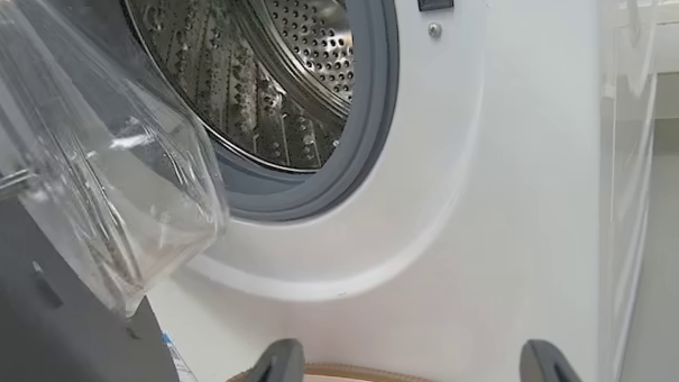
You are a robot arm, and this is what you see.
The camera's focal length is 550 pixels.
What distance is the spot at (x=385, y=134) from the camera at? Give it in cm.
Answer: 44.0 cm
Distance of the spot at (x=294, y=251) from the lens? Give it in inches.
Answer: 21.7 in
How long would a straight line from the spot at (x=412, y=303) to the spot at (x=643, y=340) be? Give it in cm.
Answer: 40.0 cm
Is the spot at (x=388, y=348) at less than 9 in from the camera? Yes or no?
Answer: No
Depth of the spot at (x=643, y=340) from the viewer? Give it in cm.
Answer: 67.6 cm
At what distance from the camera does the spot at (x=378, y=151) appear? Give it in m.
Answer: 0.450 m
